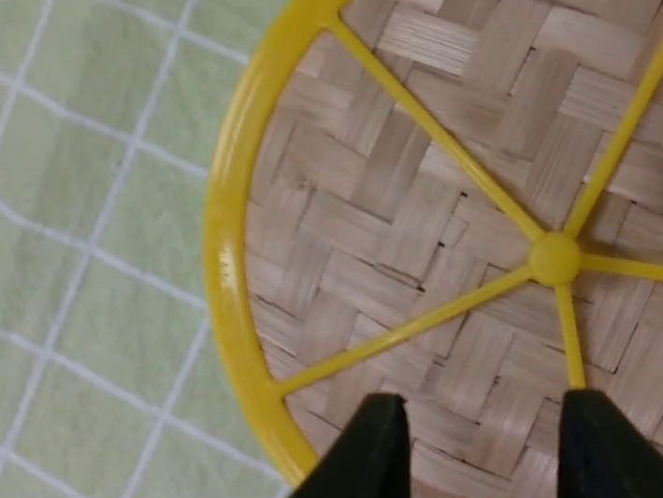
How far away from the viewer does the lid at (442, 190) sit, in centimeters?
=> 24.2 cm.
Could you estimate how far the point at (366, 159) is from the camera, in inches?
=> 9.9 in.
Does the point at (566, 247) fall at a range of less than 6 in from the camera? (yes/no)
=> No.
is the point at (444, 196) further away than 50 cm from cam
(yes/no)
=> No.
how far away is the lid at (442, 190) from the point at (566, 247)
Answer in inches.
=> 1.6 in.
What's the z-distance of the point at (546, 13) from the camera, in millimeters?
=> 236 mm.
